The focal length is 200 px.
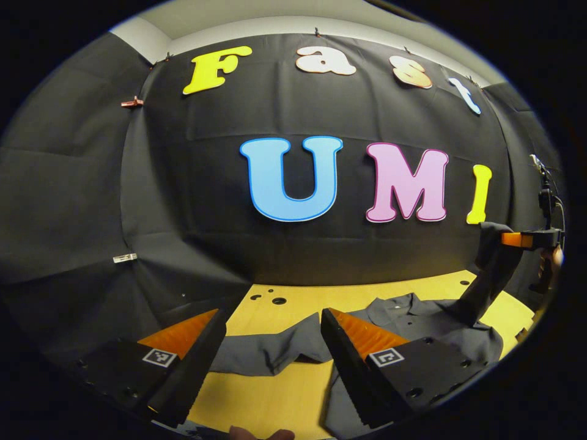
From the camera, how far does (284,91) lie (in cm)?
54.8

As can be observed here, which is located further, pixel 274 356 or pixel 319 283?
pixel 319 283

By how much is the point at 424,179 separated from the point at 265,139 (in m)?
0.579

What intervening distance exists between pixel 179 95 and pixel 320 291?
1.071 metres

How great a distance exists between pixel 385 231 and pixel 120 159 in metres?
1.049

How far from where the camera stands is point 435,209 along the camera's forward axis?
0.611 meters

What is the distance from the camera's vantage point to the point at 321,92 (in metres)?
0.548

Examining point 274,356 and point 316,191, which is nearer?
point 274,356

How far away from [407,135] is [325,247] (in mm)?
562

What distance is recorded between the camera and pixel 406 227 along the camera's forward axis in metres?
0.642

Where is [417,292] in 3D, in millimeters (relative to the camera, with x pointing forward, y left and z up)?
(606, -495, -312)

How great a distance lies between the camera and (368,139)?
577mm

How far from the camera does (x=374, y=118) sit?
556 mm

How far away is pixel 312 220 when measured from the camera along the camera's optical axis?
65.8 cm

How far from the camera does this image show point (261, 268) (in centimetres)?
73.7

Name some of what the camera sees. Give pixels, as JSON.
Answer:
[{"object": "yellow table", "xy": [274, 398]}, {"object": "dark grey shirt", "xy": [433, 323]}]

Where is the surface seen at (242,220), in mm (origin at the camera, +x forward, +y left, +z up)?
(661, 177, -3)

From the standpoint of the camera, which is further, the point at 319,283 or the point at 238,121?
the point at 319,283
